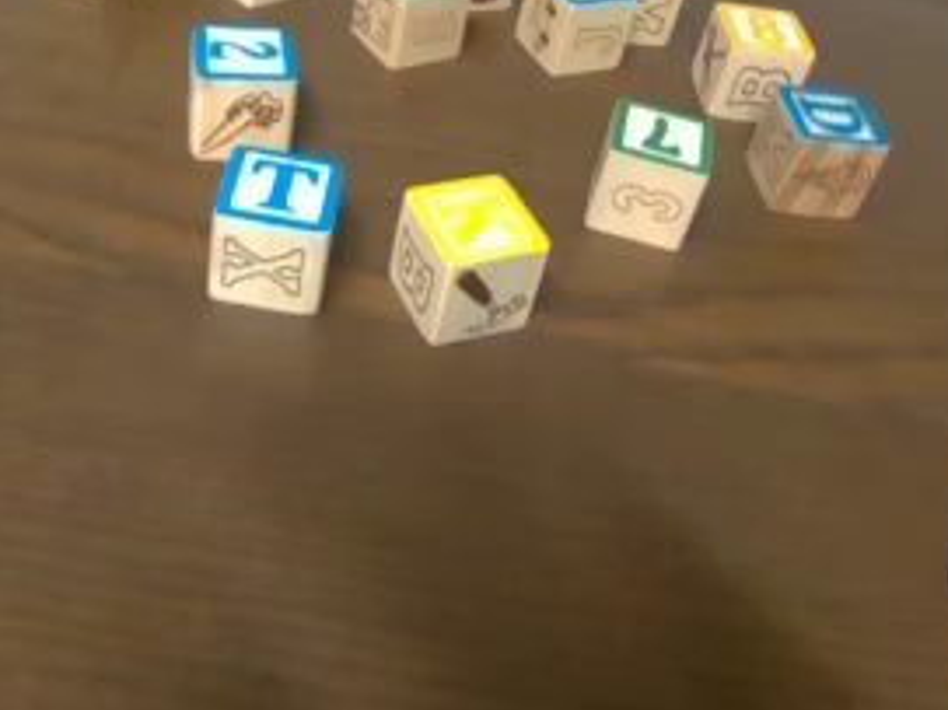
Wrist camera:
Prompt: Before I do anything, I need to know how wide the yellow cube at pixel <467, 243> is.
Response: 1.6 in

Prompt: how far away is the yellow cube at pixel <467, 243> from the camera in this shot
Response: 11.2 in

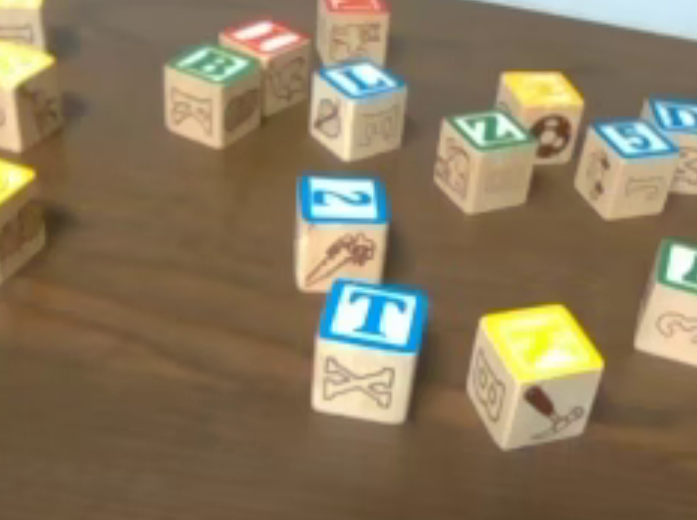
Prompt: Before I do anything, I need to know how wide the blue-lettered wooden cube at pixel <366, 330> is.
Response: 1.1 in

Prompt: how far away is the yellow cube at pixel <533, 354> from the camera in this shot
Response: 11.3 in

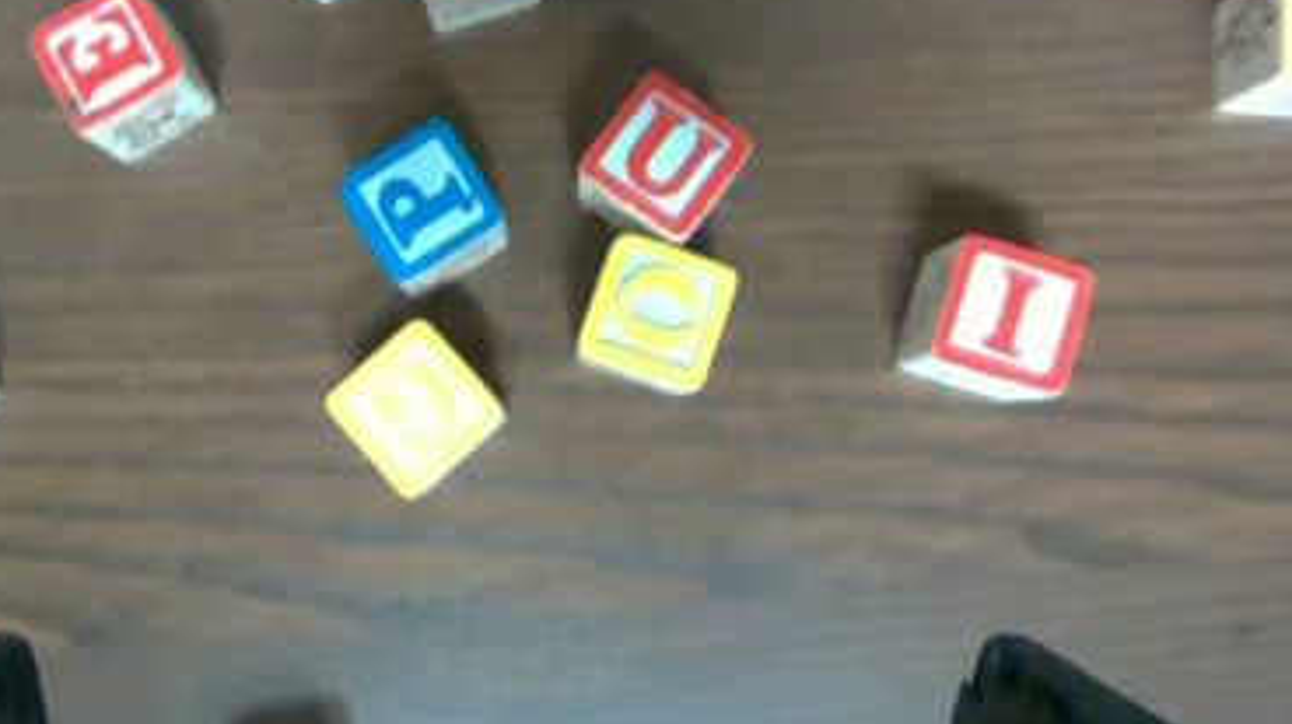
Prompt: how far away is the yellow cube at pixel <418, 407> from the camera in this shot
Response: 10.2 in

